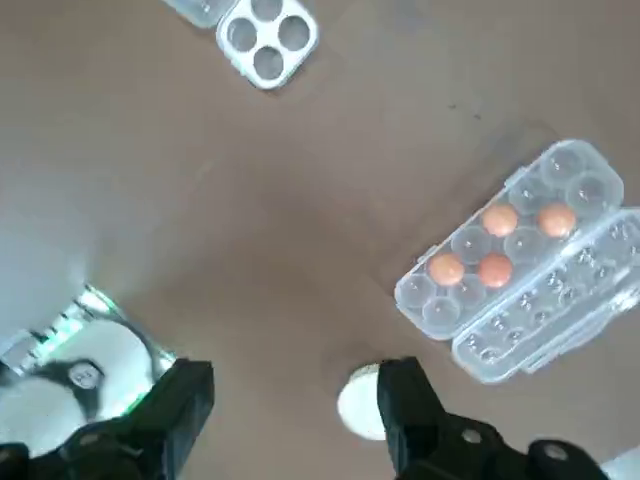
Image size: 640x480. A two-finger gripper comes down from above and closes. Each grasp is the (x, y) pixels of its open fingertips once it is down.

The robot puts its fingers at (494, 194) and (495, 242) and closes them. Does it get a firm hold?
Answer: Yes

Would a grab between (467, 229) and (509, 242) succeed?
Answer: No

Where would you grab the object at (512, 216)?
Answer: [[479, 236], [514, 197]]

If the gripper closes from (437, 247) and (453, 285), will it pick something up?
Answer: Yes

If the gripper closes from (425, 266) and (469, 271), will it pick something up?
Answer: Yes

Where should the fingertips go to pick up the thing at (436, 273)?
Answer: [[444, 291], [449, 246]]

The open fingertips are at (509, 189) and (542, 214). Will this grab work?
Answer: No

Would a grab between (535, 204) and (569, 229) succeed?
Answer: Yes

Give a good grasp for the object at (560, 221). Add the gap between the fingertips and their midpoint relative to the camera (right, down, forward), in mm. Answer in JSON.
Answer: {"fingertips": [[530, 236], [577, 197]], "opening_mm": 71, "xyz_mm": [290, -34, 484]}

